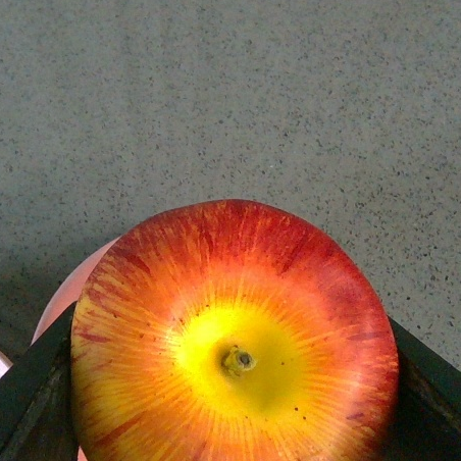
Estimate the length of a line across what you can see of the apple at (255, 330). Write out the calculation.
True size ~ 6.1 cm
Edge pixels: (71, 330), (391, 330)
Size in pixels = 391 - 71 = 320 px
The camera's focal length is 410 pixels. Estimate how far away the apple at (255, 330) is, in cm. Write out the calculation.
Depth = focal length * true size / size in pixels = 410 * 6.1 / 320 = 7.8 cm
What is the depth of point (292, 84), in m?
0.32
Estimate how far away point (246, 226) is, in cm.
8.1
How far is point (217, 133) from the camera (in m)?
0.29
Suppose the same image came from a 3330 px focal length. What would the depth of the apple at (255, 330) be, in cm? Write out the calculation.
Depth = focal length * true size / size in pixels = 3330 * 6.1 / 320 = 63.5 cm
